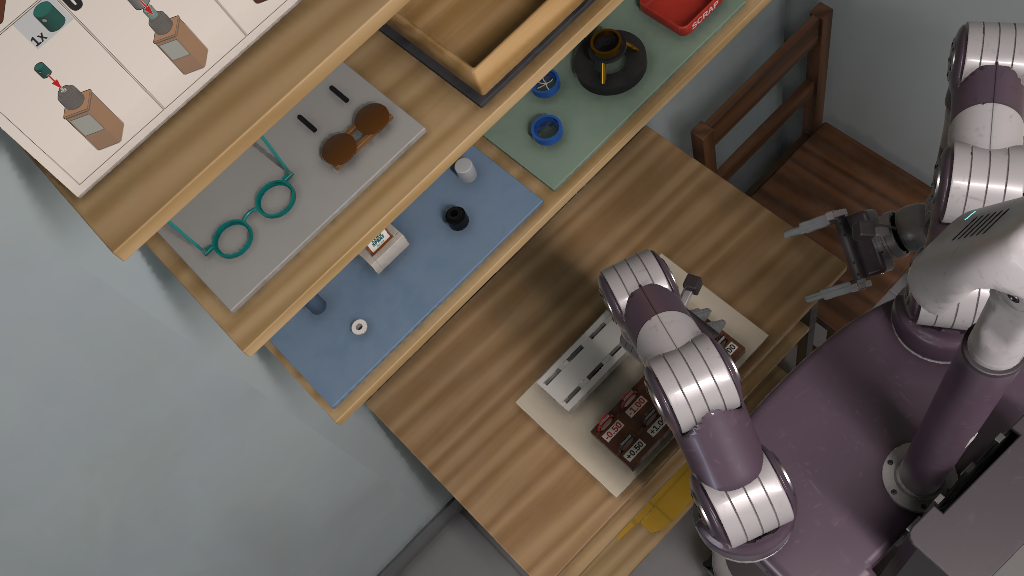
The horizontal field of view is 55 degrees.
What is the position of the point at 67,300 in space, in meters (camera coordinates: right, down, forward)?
(-0.560, 0.016, 1.231)

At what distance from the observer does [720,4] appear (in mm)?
1414

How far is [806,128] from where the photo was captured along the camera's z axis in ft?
7.680

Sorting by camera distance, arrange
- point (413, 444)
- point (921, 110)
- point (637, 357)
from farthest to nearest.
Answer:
point (921, 110), point (413, 444), point (637, 357)

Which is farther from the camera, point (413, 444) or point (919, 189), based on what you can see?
point (919, 189)

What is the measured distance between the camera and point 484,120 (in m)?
1.111

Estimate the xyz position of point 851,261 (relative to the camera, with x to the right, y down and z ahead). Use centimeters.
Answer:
(50.2, -3.9, 144.5)

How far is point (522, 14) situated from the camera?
114.5cm

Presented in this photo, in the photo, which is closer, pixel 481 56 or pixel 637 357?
pixel 481 56

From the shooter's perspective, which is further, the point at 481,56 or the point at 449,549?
the point at 449,549

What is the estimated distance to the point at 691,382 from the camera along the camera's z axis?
1.092 meters

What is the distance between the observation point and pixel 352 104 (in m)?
1.155

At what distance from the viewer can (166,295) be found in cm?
134.9

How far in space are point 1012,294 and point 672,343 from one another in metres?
0.486

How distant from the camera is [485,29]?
1.148 meters

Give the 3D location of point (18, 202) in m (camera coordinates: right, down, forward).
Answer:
(-0.553, -0.096, 1.095)

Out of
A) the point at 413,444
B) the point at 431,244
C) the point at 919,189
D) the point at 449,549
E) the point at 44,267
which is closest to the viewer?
the point at 44,267

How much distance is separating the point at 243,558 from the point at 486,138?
1.055 metres

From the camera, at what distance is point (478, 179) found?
138.4 centimetres

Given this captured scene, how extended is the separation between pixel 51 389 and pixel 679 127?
138.7 cm

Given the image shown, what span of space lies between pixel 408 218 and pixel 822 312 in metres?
1.130

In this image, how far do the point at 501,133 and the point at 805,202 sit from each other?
1.096 meters

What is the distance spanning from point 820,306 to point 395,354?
118.3cm
